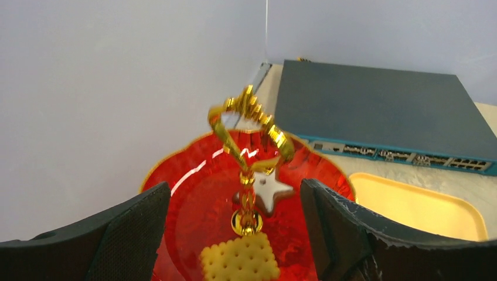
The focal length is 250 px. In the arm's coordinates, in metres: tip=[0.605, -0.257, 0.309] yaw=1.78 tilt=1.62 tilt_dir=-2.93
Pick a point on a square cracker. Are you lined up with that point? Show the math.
Square cracker: pixel (239, 257)
Spot straight below the gripper: (244, 223)
Offset right in the picture ≈ -0.002 m
Offset up in the picture ≈ -0.025 m
Picture right, in the arm's axes = (cos(yaw), sin(yaw)) = (cos(1.78), sin(1.78)) = (-0.208, 0.978)
Picture up, in the arm's axes = (-sin(yaw), cos(yaw)) = (-0.978, -0.208)
Move = offset right · picture right + offset up · picture up = -0.002 · (-0.208, 0.978) + (-0.025) · (-0.978, -0.208) = (0.025, 0.003) m
Target = tip + move = (0.605, -0.257) + (0.025, 0.003) = (0.630, -0.254) m
Distance to move = √(0.025² + 0.003²) = 0.025 m
Lined up (within 0.02 m)? 0.025 ≥ 0.02, so no
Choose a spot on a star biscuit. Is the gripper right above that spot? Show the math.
Star biscuit: pixel (271, 190)
Spot straight below the gripper: (244, 223)
Offset right in the picture ≈ 0.021 m
Offset up in the picture ≈ 0.026 m
Picture right, in the arm's axes = (cos(yaw), sin(yaw)) = (cos(1.78), sin(1.78)) = (-0.208, 0.978)
Picture up, in the arm's axes = (-sin(yaw), cos(yaw)) = (-0.978, -0.208)
Move = offset right · picture right + offset up · picture up = 0.021 · (-0.208, 0.978) + 0.026 · (-0.978, -0.208) = (-0.030, 0.015) m
Target = tip + move = (0.605, -0.257) + (-0.030, 0.015) = (0.575, -0.242) m
Distance to move = √((-0.030)² + 0.015²) = 0.034 m
Lined up (within 0.02 m)? 0.034 ≥ 0.02, so no
